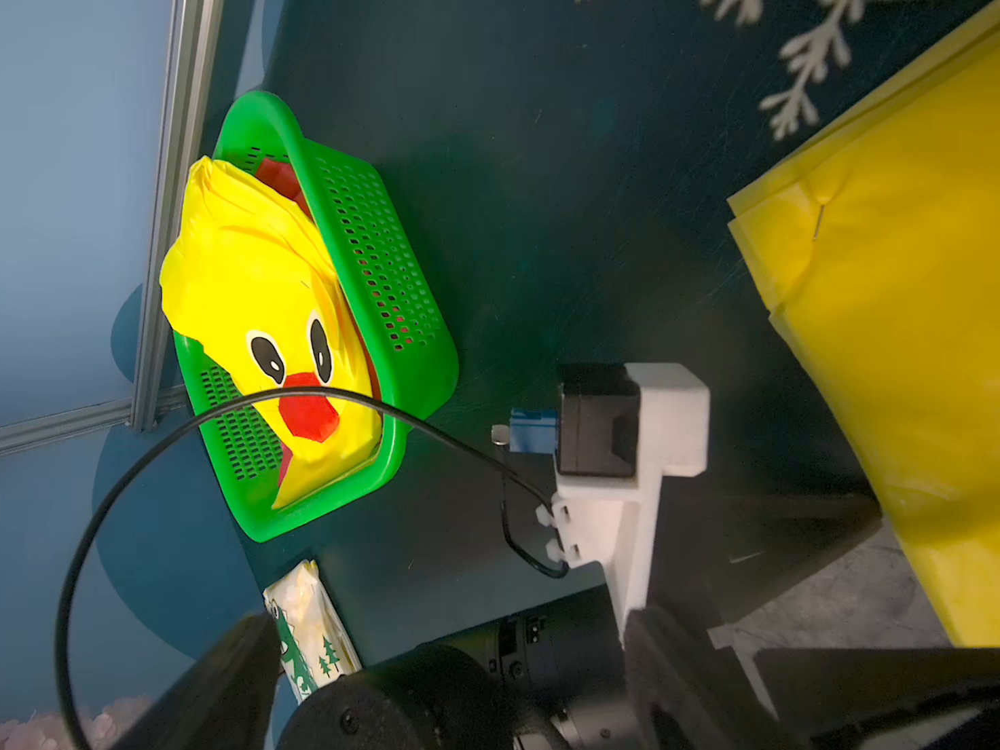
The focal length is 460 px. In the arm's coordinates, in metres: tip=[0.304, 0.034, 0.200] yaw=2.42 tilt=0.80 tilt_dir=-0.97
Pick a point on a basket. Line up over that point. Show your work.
Basket: at (393, 307)
Going straight down, the gripper lands at: (619, 504)
Offset right in the image ≈ -0.191 m
Offset up in the image ≈ 0.041 m
Image right, in the arm's axes = (cos(yaw), sin(yaw)) = (cos(2.42), sin(2.42)) = (-0.751, 0.661)
Image up, in the arm's axes = (-sin(yaw), cos(yaw)) = (-0.661, -0.751)
Move = offset right · image right + offset up · image up = -0.191 · (-0.751, 0.661) + 0.041 · (-0.661, -0.751) = (0.116, -0.157) m
Target = tip + move = (0.304, 0.034) + (0.116, -0.157) = (0.420, -0.123) m
Distance to move = √(0.116² + (-0.157)²) = 0.195 m
Lined up to begin with (within 0.02 m)? 0.195 ≥ 0.02, so no
